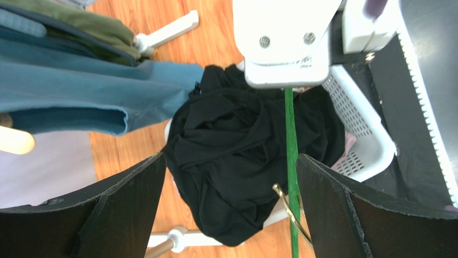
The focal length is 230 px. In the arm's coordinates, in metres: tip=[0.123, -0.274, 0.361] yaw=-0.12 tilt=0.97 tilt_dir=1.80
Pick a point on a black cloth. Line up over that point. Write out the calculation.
Black cloth: at (224, 149)
Going straight down, the gripper lands at: (302, 144)
Gap right in the picture ≈ -0.113 m
Gap up in the picture ≈ -0.010 m
Picture right, in the arm's axes = (cos(yaw), sin(yaw)) = (cos(-0.12), sin(-0.12)) = (0.993, -0.120)
Picture up, in the arm's axes = (-sin(yaw), cos(yaw)) = (0.120, 0.993)
Move = gap right × picture right + gap up × picture up = -0.113 × (0.993, -0.120) + (-0.010) × (0.120, 0.993) = (-0.113, 0.004) m
Goal = tip + move = (0.123, -0.274) + (-0.113, 0.004) = (0.010, -0.270) m
Length of the move = √((-0.113)² + 0.004²) = 0.113 m
Already lined up (within 0.02 m)? 0.113 ≥ 0.02, so no
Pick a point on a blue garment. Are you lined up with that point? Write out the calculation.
Blue garment: at (69, 91)
Going straight down, the gripper lands at: (302, 144)
Gap right in the picture ≈ -0.282 m
Gap up in the picture ≈ 0.073 m
Picture right, in the arm's axes = (cos(yaw), sin(yaw)) = (cos(-0.12), sin(-0.12)) = (0.993, -0.120)
Picture up, in the arm's axes = (-sin(yaw), cos(yaw)) = (0.120, 0.993)
Move = gap right × picture right + gap up × picture up = -0.282 × (0.993, -0.120) + 0.073 × (0.120, 0.993) = (-0.271, 0.106) m
Goal = tip + move = (0.123, -0.274) + (-0.271, 0.106) = (-0.148, -0.168) m
Length of the move = √((-0.271)² + 0.106²) = 0.291 m
Lined up (within 0.02 m)? 0.291 ≥ 0.02, so no
